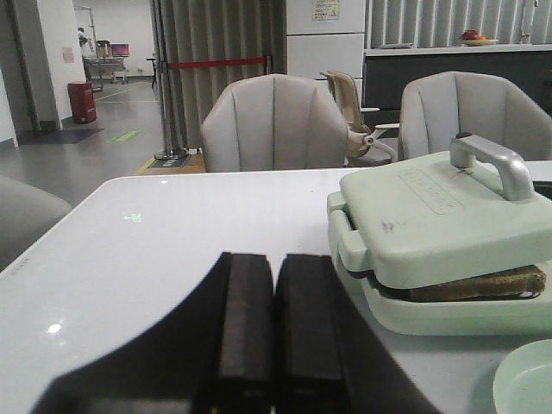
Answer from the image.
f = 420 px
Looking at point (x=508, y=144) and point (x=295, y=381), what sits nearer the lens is point (x=295, y=381).
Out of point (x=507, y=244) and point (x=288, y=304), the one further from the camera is point (x=507, y=244).
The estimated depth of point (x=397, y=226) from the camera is 394 millimeters.
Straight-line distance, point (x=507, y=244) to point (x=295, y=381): 332 millimeters.
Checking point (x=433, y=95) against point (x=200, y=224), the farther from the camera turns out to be point (x=433, y=95).
